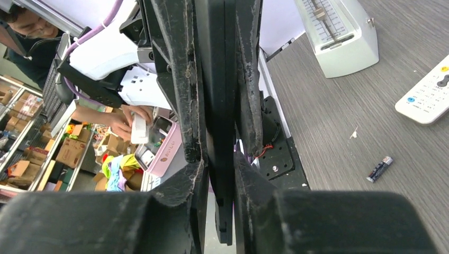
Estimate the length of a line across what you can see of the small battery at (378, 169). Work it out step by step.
Actual size ≈ 4.3 cm
Edges: (369, 180), (391, 157)
Apparent size = √((391 − 369)² + (180 − 157)²) = 32 px
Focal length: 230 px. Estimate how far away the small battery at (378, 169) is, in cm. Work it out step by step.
Distance = focal length × actual size / apparent size = 230 × 4.3 / 32 = 30.9 cm
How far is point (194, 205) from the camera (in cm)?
7.7
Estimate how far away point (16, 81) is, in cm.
306.2
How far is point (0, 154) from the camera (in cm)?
282.2
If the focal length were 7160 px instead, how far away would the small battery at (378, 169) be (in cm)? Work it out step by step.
Distance = focal length × actual size / apparent size = 7160 × 4.3 / 32 = 962.1 cm
